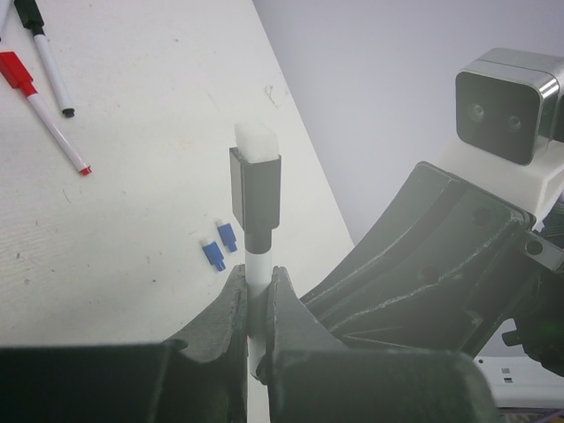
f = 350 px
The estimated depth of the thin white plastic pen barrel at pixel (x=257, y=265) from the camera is 11 cm.
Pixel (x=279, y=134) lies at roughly 60 cm from the camera.
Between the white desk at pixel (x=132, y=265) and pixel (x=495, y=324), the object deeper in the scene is the white desk at pixel (x=132, y=265).
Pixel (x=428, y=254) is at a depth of 15 cm.
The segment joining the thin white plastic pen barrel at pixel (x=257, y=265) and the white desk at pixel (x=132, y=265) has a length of 23 cm.
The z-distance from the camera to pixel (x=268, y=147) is 9 cm.
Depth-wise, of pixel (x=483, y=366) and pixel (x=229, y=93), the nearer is pixel (x=483, y=366).
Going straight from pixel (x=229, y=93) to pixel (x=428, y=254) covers 44 cm.
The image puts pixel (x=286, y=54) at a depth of 73 cm.
